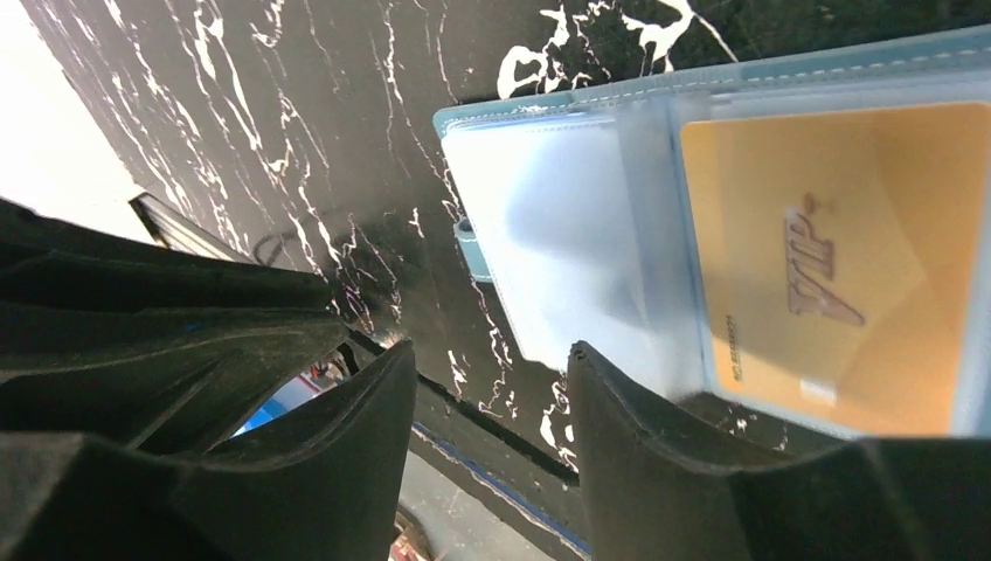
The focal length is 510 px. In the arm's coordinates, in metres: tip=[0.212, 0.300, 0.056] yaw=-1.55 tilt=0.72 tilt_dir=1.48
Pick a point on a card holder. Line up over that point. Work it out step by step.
Card holder: at (596, 207)
Where the gripper would land: (566, 279)
Error right in the picture ≈ 0.006 m
Error up in the picture ≈ 0.032 m
Picture right, in the arm's axes = (cos(yaw), sin(yaw)) = (cos(-1.55), sin(-1.55)) = (0.021, -1.000)
Picture up, in the arm's axes = (-sin(yaw), cos(yaw)) = (1.000, 0.021)
Move = error right × picture right + error up × picture up = 0.006 × (0.021, -1.000) + 0.032 × (1.000, 0.021) = (0.032, -0.005) m
Target = tip + move = (0.212, 0.300) + (0.032, -0.005) = (0.244, 0.295) m
Length of the move = √(0.032² + (-0.005)²) = 0.032 m
Already lined up (within 0.02 m)? 0.032 ≥ 0.02, so no
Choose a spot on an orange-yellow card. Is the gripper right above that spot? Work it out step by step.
Orange-yellow card: at (837, 195)
Where the gripper would land: (566, 279)
Error right in the picture ≈ 0.058 m
Error up in the picture ≈ 0.060 m
Picture right, in the arm's axes = (cos(yaw), sin(yaw)) = (cos(-1.55), sin(-1.55)) = (0.021, -1.000)
Picture up, in the arm's axes = (-sin(yaw), cos(yaw)) = (1.000, 0.021)
Move = error right × picture right + error up × picture up = 0.058 × (0.021, -1.000) + 0.060 × (1.000, 0.021) = (0.061, -0.057) m
Target = tip + move = (0.212, 0.300) + (0.061, -0.057) = (0.273, 0.243) m
Length of the move = √(0.061² + (-0.057)²) = 0.083 m
Lined up (within 0.02 m)? 0.083 ≥ 0.02, so no
